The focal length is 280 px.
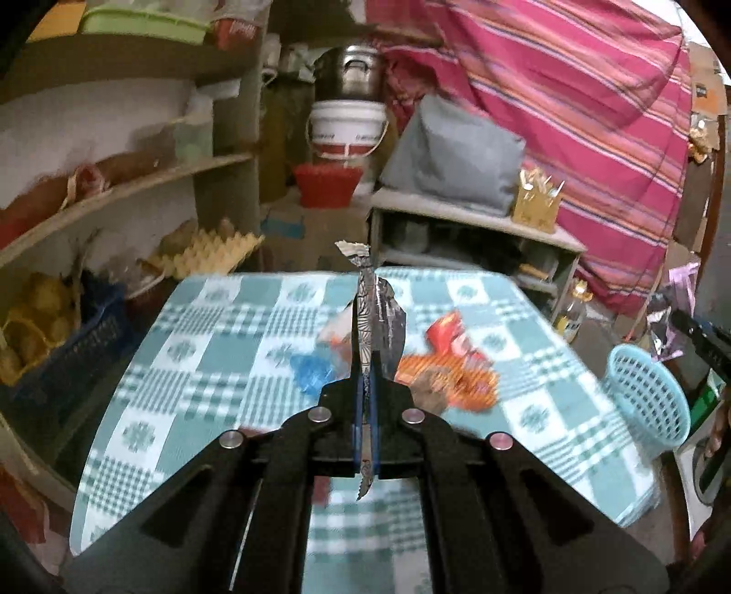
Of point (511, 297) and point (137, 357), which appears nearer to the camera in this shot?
point (137, 357)

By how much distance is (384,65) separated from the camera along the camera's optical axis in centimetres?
80.0

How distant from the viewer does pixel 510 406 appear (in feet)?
0.992

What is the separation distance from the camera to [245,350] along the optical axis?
0.360 metres

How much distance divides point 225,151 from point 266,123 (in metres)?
0.186

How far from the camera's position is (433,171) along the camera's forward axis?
896 millimetres

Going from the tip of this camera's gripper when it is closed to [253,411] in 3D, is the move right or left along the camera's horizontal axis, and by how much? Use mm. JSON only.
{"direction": "left", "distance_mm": 126}

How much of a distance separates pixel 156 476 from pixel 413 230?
0.965 metres

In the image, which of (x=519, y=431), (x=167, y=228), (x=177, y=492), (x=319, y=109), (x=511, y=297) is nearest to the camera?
(x=177, y=492)

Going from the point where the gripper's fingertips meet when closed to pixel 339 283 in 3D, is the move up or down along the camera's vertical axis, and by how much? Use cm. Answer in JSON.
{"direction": "up", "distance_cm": 4.8}

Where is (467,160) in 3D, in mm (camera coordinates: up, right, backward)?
(423, 329, -804)

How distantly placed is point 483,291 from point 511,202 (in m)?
0.487

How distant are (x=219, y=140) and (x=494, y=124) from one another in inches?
34.33

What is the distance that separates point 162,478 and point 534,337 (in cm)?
56.1

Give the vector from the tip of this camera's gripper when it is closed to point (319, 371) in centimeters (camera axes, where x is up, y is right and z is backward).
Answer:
(-5.3, -5.0, -16.6)

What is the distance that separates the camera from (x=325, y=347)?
38.4 centimetres

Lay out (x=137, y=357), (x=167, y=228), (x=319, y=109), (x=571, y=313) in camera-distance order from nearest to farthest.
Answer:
(x=137, y=357), (x=167, y=228), (x=319, y=109), (x=571, y=313)

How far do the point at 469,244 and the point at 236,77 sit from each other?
3.337ft

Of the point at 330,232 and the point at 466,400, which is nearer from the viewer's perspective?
the point at 466,400

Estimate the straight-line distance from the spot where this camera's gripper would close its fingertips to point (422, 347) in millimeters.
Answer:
284

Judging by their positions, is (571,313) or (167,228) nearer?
(167,228)

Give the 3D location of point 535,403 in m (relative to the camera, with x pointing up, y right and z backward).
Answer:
(-0.148, 0.225, -0.302)

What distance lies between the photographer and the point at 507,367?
1.192 feet

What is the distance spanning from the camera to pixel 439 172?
875 mm

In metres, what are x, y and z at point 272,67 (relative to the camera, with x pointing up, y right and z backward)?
(0.758, -0.316, -0.696)

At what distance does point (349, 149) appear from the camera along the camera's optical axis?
92.4cm

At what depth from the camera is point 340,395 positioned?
0.084 meters
